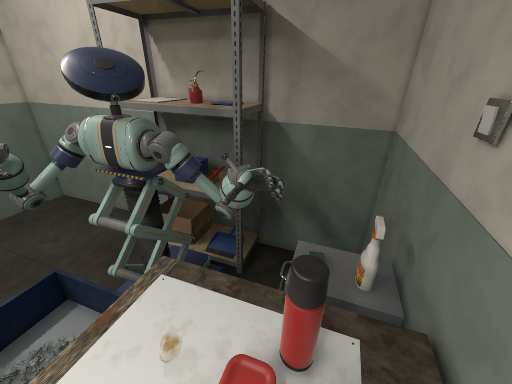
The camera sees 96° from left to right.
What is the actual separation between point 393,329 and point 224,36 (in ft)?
5.542

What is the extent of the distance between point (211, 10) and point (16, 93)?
221.5cm

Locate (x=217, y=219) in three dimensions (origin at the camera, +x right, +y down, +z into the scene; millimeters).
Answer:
(-352, 252, 2122)

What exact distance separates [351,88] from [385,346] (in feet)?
4.203

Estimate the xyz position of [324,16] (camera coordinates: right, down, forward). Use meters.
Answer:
(0.371, -0.951, 1.256)

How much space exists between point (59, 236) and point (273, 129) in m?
2.117

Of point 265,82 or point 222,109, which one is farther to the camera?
point 265,82

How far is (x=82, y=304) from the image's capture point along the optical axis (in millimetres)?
958

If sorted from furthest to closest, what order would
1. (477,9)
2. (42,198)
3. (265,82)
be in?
(265,82) > (42,198) > (477,9)

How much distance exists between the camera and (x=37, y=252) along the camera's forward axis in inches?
74.51

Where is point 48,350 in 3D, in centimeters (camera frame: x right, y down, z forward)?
(-71.4, 54.5, 79.8)

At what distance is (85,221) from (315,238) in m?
2.217

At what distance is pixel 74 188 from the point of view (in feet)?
8.798

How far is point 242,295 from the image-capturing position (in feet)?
2.195

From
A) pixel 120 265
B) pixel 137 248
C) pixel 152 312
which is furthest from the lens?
pixel 137 248

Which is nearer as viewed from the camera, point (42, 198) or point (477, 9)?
point (477, 9)

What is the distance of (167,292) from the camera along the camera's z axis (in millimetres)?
672

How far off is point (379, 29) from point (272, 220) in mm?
1389

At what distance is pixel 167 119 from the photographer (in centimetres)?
186.4

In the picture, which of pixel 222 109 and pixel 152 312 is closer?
pixel 152 312

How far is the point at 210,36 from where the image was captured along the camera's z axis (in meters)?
1.497

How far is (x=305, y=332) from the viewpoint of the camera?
0.435 metres

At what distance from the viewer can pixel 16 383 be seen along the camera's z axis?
0.699 metres
